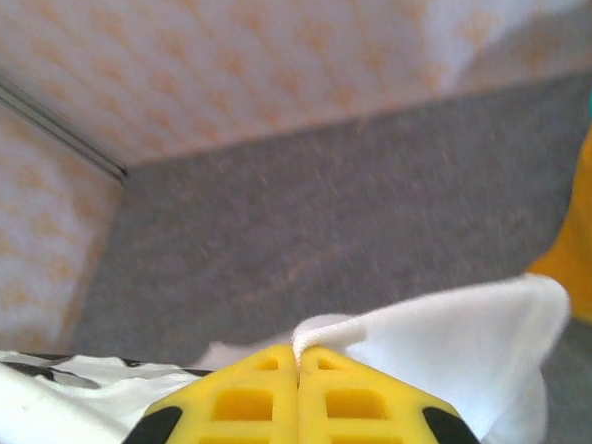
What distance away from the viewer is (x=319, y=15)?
0.527 metres

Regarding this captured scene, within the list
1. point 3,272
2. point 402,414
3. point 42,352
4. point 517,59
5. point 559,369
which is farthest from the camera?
point 42,352

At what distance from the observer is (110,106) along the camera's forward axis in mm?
747

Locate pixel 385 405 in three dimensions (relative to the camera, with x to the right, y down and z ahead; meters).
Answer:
(0.016, 0.032, 0.068)

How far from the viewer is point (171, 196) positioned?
2.571 ft

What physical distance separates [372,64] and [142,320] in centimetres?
56.1

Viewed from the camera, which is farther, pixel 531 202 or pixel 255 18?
pixel 255 18

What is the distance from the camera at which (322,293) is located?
0.545 metres

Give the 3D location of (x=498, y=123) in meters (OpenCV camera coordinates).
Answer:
(0.286, -0.139, 0.543)

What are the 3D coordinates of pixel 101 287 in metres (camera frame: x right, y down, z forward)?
(-0.373, 0.125, 0.752)

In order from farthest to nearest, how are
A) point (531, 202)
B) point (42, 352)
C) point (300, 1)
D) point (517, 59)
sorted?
point (42, 352) > point (517, 59) > point (300, 1) > point (531, 202)

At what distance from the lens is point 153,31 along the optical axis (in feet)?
1.915

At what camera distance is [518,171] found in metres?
0.500

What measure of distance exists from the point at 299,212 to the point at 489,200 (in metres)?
0.275

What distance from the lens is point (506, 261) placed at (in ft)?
1.505

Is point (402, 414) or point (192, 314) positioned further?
point (192, 314)

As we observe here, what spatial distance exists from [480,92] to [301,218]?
0.331 metres

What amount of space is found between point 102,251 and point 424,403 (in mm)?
845

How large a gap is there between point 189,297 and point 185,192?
224 millimetres

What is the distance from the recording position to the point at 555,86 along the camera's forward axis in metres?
0.530

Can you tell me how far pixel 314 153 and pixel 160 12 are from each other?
0.311m

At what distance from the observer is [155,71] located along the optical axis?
65.3 cm

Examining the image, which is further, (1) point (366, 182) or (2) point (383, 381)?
(1) point (366, 182)
